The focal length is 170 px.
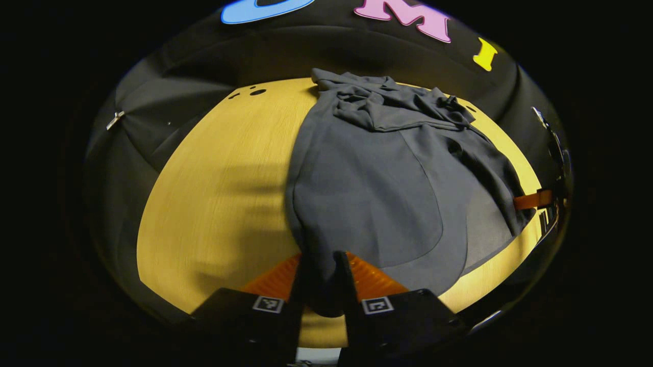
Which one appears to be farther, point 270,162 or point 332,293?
point 270,162

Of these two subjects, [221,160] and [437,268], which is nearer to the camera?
[437,268]

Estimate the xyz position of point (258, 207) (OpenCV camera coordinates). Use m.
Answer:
(-0.076, 0.024, 0.170)

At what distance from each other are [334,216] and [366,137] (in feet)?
0.503

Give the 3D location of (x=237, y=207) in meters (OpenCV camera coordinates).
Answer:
(-0.103, 0.025, 0.170)

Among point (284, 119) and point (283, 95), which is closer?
point (284, 119)

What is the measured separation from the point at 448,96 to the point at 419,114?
1.377 feet

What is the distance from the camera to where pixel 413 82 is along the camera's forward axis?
1.440ft

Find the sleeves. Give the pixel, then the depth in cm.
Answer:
(393,104), 28.8 cm

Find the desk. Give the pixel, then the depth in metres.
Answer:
(224, 183), 0.191 metres

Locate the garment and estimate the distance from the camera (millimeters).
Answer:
[377,188], 182 millimeters

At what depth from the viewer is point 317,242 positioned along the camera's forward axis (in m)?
0.140

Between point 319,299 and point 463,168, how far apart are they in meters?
0.283

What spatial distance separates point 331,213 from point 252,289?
0.110 m

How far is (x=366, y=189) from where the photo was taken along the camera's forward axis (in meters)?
0.182

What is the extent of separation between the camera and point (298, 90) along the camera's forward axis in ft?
1.220

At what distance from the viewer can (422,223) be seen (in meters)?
0.152

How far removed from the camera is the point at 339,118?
0.265 metres

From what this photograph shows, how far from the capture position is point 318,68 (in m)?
0.412

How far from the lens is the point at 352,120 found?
25.7 cm
